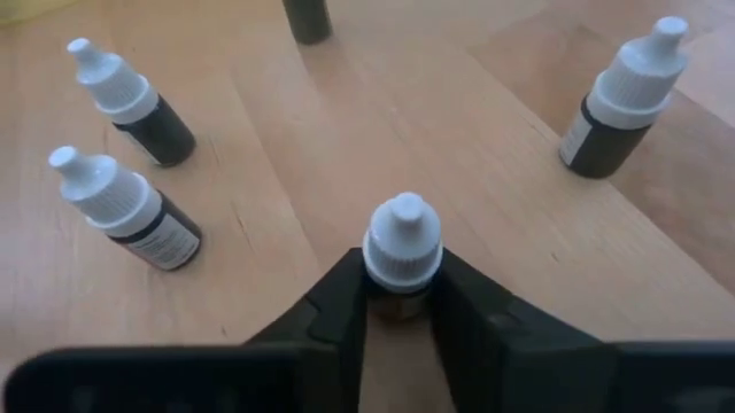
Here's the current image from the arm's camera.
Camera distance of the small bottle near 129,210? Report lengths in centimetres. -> 9.0 cm
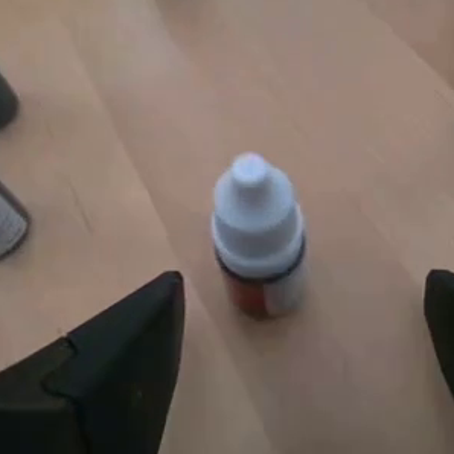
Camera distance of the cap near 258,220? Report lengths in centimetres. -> 8.1 cm
